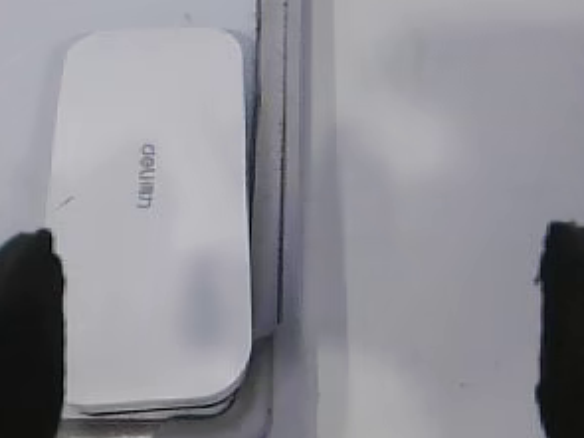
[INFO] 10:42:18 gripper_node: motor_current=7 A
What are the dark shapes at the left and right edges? They look like the fingers of the gripper.
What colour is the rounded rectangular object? The rounded rectangular object is white.
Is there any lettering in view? Yes, there is some lettering in view.
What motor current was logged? The logged motor current was 7 A.
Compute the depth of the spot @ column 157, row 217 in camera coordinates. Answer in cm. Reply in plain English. The spot @ column 157, row 217 lies at roughly 29.4 cm from the camera.
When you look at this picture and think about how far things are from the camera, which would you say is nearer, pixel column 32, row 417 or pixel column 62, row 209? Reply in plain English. The nearer to the camera, of pixel column 32, row 417 and pixel column 62, row 209, is pixel column 32, row 417.
